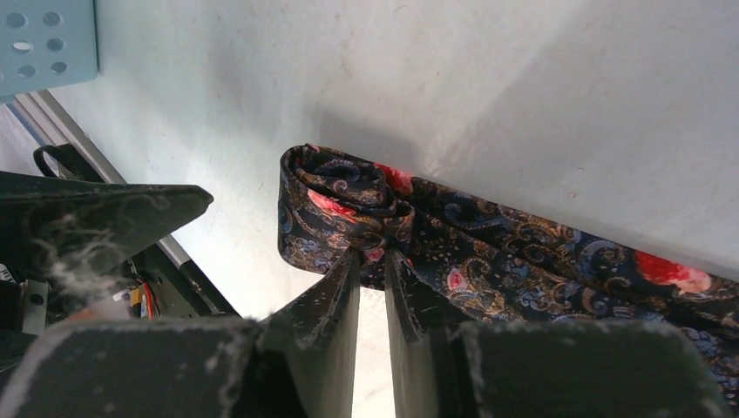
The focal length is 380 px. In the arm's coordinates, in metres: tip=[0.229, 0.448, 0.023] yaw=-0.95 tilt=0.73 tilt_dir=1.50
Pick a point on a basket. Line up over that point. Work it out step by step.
Basket: at (47, 28)
Going straight down, the gripper lands at: (390, 239)
Gap right in the picture: about -0.196 m
Gap up in the picture: about 0.086 m
Picture right, in the arm's axes = (cos(yaw), sin(yaw)) = (cos(-0.95), sin(-0.95)) = (0.582, -0.813)
Picture up, in the arm's axes = (-sin(yaw), cos(yaw)) = (0.813, 0.582)
Move = gap right * picture right + gap up * picture up = -0.196 * (0.582, -0.813) + 0.086 * (0.813, 0.582) = (-0.044, 0.209) m
Goal = tip + move = (0.229, 0.448) + (-0.044, 0.209) = (0.185, 0.657) m
Length of the move = sqrt((-0.044)^2 + 0.209^2) = 0.214 m
Already lined up (within 0.02 m)? 0.214 >= 0.02, so no
